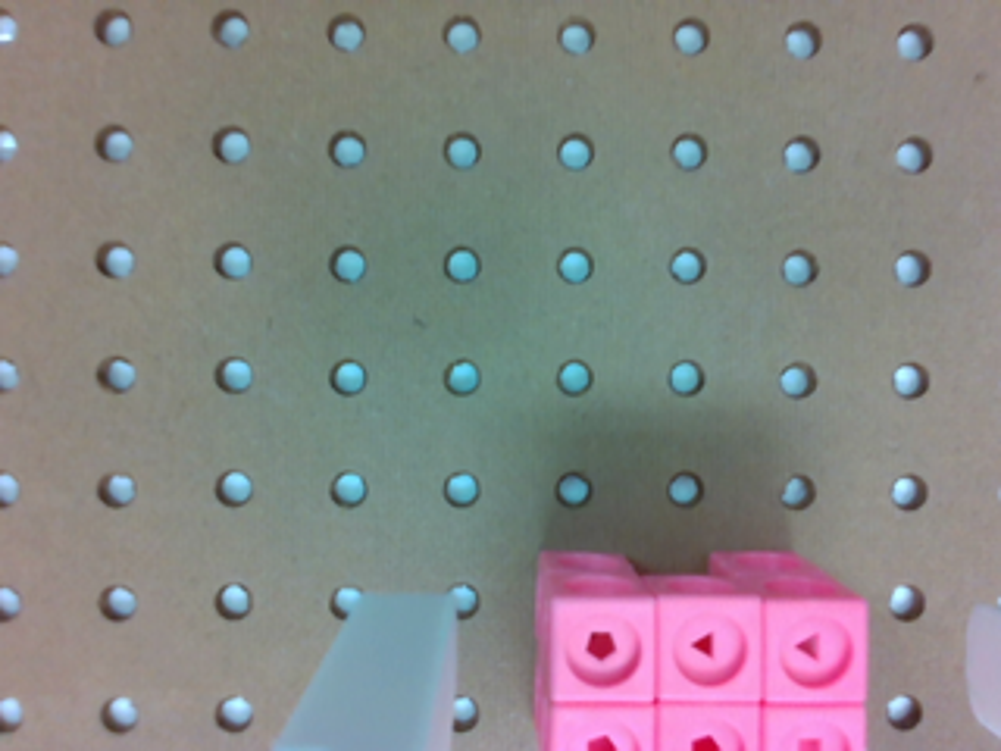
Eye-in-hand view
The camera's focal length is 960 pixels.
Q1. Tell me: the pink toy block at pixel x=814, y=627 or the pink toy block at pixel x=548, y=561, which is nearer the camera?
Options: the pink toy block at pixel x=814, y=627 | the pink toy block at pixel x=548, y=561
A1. the pink toy block at pixel x=814, y=627

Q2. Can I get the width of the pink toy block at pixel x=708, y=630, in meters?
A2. 0.018m

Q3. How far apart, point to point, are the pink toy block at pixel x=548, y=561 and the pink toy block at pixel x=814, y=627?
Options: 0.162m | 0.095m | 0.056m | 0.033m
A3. 0.056m

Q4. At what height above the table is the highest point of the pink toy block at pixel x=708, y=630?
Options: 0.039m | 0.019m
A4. 0.039m

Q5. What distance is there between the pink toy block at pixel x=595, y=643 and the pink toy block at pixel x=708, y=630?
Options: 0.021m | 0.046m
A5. 0.021m

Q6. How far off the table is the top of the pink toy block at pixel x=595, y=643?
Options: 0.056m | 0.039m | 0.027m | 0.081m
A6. 0.039m

